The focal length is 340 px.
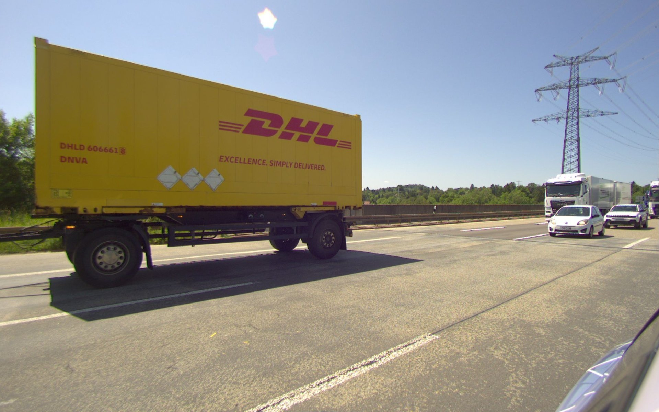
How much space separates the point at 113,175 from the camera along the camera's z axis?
240 inches

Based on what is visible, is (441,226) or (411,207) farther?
(411,207)

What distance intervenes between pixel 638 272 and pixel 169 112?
33.8 feet

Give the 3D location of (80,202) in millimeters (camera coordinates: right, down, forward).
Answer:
(-4164, 5, 5789)

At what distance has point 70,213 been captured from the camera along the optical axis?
21.2 ft

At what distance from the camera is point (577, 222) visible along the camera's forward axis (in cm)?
1509

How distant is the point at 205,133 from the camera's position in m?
7.16

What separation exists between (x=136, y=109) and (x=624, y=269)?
10809mm

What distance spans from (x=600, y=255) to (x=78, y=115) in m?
13.0

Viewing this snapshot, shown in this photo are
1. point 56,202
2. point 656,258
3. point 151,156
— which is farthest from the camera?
point 656,258

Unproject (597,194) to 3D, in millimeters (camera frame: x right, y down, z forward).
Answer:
(21044, -526, 26331)

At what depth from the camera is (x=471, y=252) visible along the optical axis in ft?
33.6

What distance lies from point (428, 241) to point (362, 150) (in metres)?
5.36

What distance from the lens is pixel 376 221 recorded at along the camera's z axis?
2331 centimetres

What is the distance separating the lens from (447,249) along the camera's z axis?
441 inches

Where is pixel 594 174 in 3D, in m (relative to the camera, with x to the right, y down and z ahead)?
(20.45, -1.99, 25.86)

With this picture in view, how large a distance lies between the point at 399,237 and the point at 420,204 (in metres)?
12.4

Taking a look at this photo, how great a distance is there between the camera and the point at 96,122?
5.93 m

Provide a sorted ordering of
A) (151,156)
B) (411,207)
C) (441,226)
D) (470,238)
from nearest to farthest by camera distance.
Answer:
(151,156) < (470,238) < (441,226) < (411,207)

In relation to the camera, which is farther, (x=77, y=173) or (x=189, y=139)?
(x=189, y=139)

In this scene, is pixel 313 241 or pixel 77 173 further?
pixel 313 241

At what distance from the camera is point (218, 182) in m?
7.30

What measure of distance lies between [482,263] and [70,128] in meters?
8.99
